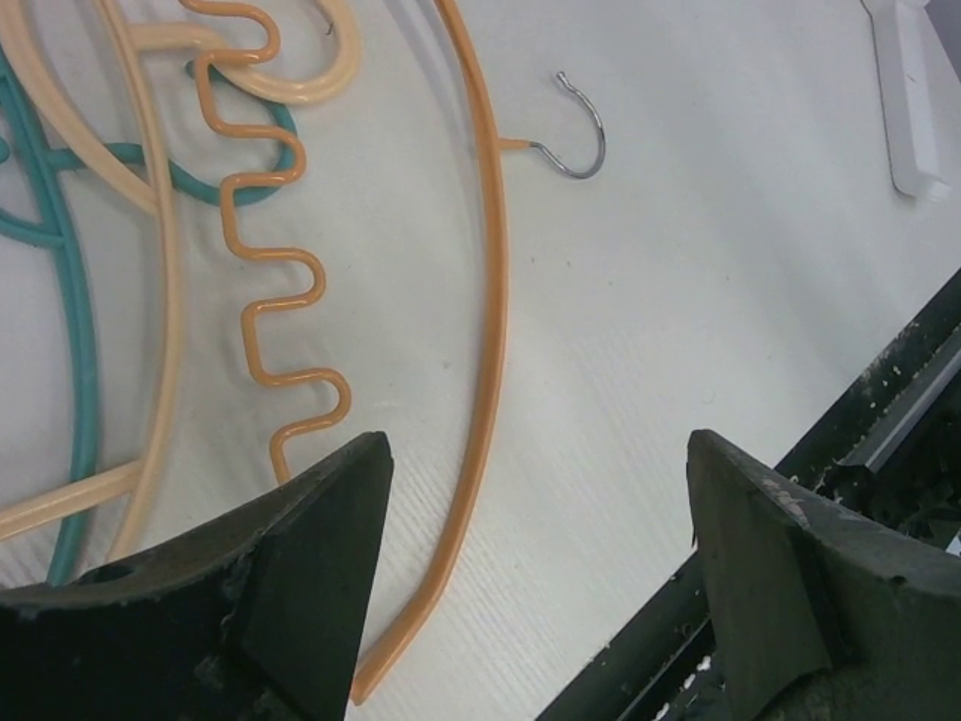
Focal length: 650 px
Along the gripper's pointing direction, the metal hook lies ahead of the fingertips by 20.4 centimeters.
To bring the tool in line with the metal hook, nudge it left.
